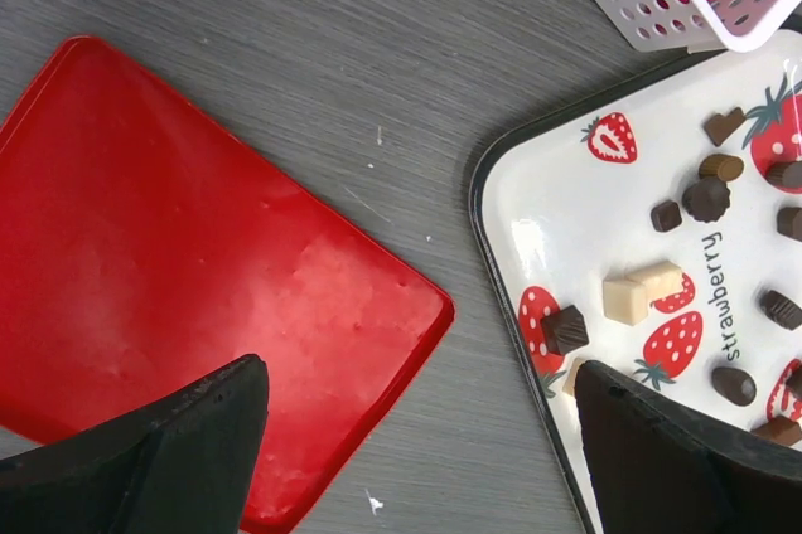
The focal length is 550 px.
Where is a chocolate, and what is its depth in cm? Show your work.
Location: (783, 310)
Opposite edges: (762, 295), (800, 325)
Span in the image = √((800 − 762)² + (325 − 295)²) = 48 px
Actual span ≈ 3.4 cm
Depth = focal length × actual span / span in the image = 550 × 3.4 / 48 = 39.0 cm
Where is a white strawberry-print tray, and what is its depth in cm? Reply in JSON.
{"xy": [575, 175], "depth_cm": 34.5}
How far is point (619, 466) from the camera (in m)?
0.115
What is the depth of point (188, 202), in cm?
29.4
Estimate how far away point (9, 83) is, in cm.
26.0
